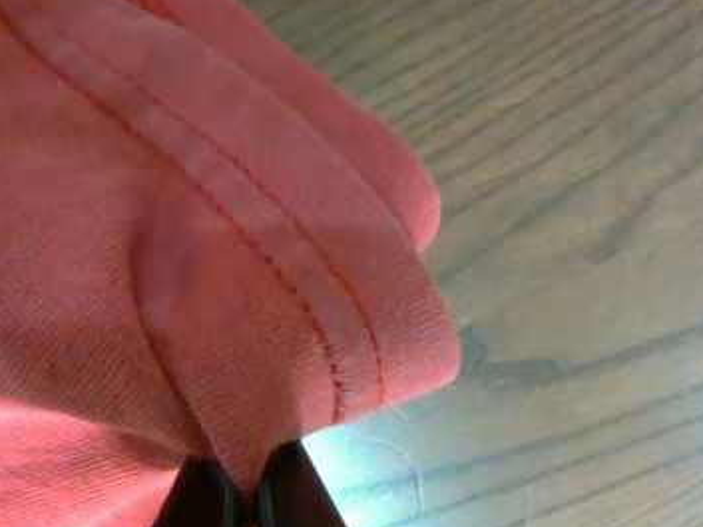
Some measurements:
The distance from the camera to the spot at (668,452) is 24.6 centimeters.
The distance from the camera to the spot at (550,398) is 22.0 centimeters.
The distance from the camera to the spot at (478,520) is 22.8 centimeters.
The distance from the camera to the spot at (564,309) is 20.9 centimeters.
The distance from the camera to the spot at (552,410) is 22.2 centimeters.
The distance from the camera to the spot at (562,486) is 23.6 centimeters.
